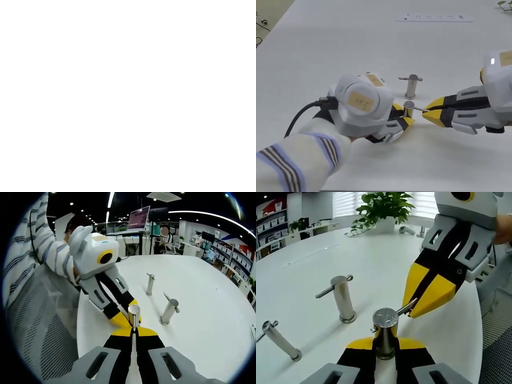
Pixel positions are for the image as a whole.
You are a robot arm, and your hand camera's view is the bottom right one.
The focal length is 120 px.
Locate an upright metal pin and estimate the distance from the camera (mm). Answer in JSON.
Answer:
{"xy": [385, 327], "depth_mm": 85}

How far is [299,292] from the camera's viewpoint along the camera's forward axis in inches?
8.04

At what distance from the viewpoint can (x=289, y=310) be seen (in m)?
0.16

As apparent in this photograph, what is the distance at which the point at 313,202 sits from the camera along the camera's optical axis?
3.53 meters

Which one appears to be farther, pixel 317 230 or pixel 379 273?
pixel 317 230

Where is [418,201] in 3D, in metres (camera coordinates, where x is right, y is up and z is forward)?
(0.709, 1.772, 1.821)

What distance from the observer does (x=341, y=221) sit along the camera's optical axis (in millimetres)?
3248

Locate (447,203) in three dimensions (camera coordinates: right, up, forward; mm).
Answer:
(70, 92, 89)

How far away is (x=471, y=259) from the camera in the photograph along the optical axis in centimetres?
8.4

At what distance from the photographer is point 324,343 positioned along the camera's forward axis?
0.12 m

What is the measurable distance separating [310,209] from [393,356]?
602.1 cm

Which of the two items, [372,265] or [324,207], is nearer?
[372,265]

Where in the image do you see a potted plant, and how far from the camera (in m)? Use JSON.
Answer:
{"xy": [384, 207], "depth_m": 0.640}

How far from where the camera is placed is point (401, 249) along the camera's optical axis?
44.9 cm

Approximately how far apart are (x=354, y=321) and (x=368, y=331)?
0.088ft

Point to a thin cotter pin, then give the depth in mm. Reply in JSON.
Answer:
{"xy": [403, 310], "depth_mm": 103}

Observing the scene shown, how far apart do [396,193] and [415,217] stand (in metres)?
1.73

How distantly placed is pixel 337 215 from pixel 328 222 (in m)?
0.47

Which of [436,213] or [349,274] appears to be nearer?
[349,274]

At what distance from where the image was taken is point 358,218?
287.9 centimetres
